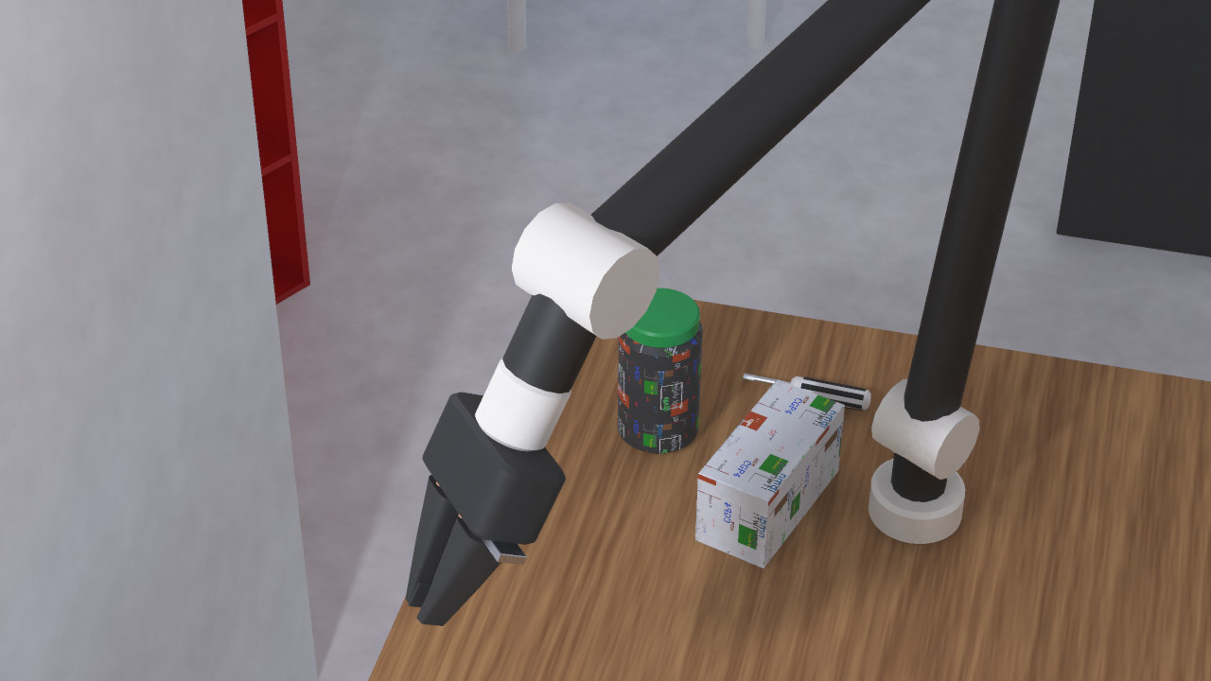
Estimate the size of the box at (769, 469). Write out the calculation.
Physical span ~ 15.5 cm
Edges: (711, 546), (825, 397)
Span in pixels = sqrt((825 - 711)**2 + (546 - 397)**2) = 188 px
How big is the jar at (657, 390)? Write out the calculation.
Physical span ~ 14.1 cm
Edges: (655, 453), (662, 289)
Span in pixels = sqrt((662 - 655)**2 + (453 - 289)**2) = 164 px
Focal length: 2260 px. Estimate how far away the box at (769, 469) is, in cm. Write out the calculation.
Distance = focal length * physical span / span in pixels = 2260 * 15.5 / 188 = 186.3 cm
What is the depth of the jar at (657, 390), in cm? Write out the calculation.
Distance = focal length * physical span / span in pixels = 2260 * 14.1 / 164 = 194.3 cm
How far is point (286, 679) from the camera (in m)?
2.44
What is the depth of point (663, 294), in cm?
185.7
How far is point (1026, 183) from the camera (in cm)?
331.6
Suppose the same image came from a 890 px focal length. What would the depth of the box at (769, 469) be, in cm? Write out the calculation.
Distance = focal length * physical span / span in pixels = 890 * 15.5 / 188 = 73.4 cm
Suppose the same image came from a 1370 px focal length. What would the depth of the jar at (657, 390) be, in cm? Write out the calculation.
Distance = focal length * physical span / span in pixels = 1370 * 14.1 / 164 = 117.8 cm
